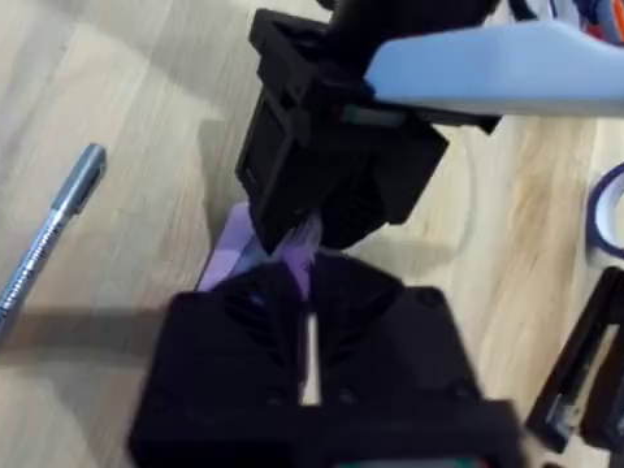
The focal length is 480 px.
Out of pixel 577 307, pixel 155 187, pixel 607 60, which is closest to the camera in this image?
pixel 607 60

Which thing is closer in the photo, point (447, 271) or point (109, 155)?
point (109, 155)

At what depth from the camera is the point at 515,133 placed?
43.9cm

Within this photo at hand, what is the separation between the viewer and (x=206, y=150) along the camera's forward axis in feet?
1.037

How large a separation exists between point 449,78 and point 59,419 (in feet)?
0.881

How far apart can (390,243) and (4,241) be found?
10.12 inches

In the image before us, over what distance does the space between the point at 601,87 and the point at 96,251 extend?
264 millimetres

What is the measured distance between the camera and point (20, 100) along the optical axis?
0.892 feet

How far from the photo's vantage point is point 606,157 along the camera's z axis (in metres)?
0.490

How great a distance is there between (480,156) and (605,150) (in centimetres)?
17.0

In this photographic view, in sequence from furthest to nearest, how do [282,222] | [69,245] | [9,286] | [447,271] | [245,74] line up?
[447,271] > [245,74] > [69,245] > [9,286] > [282,222]

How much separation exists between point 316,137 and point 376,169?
5.2 cm

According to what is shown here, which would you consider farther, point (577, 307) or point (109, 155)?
point (577, 307)

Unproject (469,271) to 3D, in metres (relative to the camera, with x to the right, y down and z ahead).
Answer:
(0.132, 0.031, 0.402)

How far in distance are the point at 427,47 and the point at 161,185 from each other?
0.658 feet

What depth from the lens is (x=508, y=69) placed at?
131 millimetres

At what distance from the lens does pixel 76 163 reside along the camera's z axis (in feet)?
0.924

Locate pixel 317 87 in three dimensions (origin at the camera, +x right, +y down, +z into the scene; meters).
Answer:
(0.002, -0.051, 0.165)

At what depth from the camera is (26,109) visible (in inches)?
10.76

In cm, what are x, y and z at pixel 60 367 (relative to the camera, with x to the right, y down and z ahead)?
(-14.4, 7.6, 27.0)

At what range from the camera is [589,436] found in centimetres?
37.7

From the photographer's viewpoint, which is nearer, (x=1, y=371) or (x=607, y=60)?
(x=607, y=60)

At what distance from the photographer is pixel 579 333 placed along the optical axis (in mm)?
442
